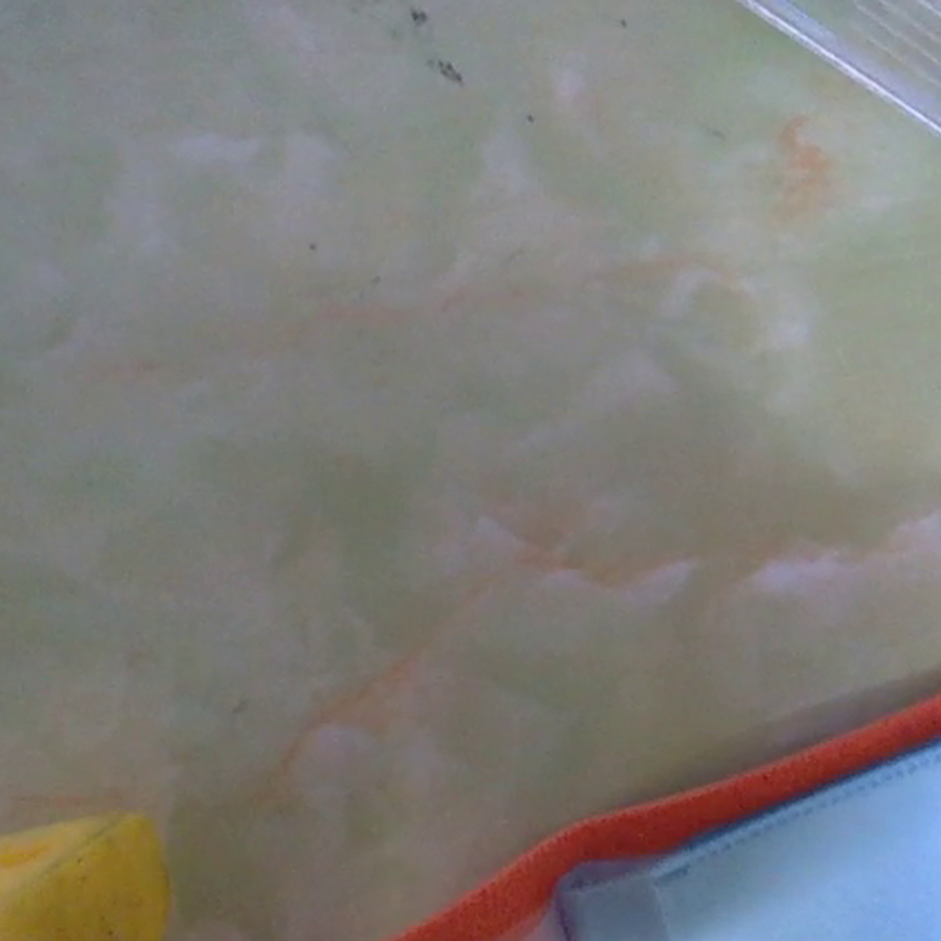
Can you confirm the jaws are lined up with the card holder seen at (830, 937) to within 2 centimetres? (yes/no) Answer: No.
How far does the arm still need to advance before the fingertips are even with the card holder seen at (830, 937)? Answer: Around 0.8 centimetres to go.
